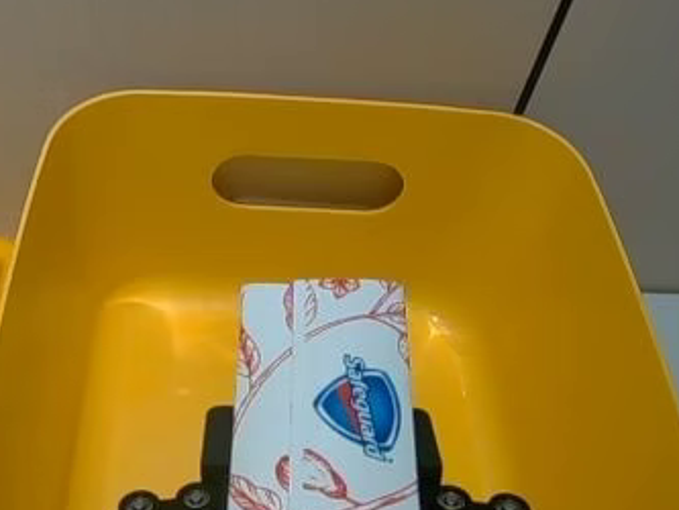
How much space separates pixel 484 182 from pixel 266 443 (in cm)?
22.0

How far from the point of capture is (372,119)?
317mm

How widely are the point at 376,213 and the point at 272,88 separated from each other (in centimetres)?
7.7

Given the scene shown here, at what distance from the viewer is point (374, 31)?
0.292 m

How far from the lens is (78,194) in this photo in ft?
1.009

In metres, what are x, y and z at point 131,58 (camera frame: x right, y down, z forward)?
(-0.076, -0.072, 0.290)

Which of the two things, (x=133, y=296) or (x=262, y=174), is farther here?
(x=133, y=296)

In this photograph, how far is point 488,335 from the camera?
14.97 inches

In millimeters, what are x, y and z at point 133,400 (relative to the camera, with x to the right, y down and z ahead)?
(-91, 64, 345)

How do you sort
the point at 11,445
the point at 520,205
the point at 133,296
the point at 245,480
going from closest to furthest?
the point at 245,480
the point at 11,445
the point at 520,205
the point at 133,296

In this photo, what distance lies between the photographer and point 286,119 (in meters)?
0.313

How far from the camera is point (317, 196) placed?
0.356 meters

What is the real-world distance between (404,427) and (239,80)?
0.189 meters

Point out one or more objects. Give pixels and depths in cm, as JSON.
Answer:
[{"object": "gripped carton", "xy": [327, 400], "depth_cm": 15.0}]

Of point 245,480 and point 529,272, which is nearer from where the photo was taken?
point 245,480

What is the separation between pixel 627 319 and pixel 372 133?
4.63 inches

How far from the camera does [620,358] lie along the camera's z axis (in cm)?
28.1

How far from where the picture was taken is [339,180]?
35.0 centimetres
